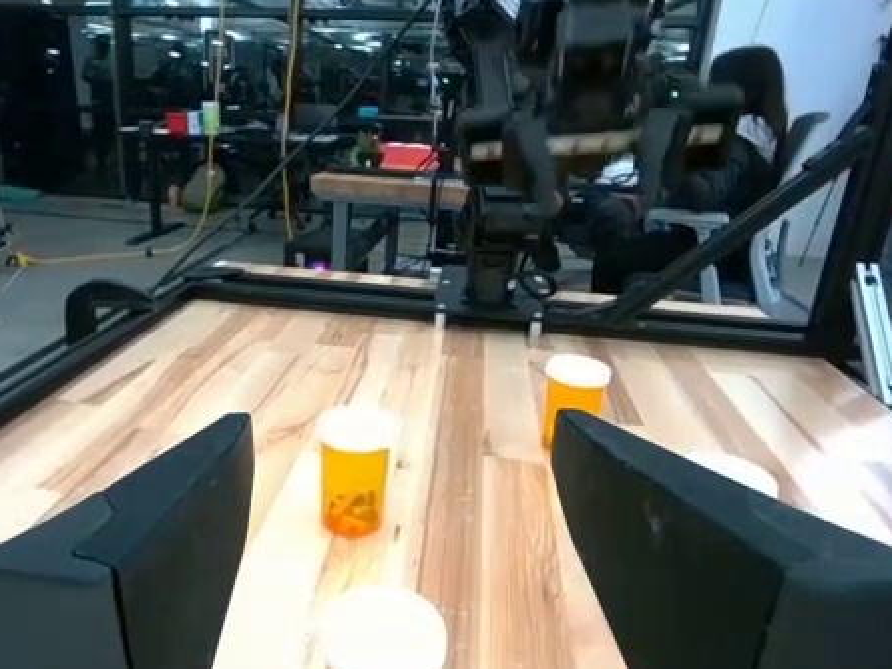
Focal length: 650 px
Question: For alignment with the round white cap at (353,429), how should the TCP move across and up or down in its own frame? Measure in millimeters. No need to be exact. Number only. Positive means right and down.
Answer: (-10, 128)

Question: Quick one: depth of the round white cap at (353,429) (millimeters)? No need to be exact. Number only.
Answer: 377

